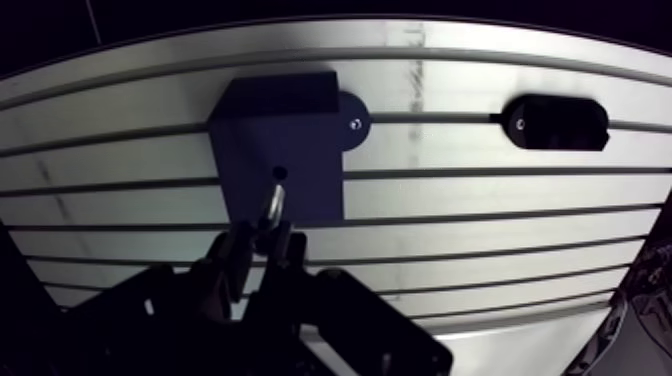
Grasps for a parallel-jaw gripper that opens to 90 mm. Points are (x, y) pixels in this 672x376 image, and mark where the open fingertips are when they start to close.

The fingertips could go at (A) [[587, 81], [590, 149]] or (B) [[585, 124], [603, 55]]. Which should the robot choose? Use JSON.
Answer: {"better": "A", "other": "finger_hits_object"}

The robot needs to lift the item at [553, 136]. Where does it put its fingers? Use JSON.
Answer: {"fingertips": [[553, 77], [564, 158]]}

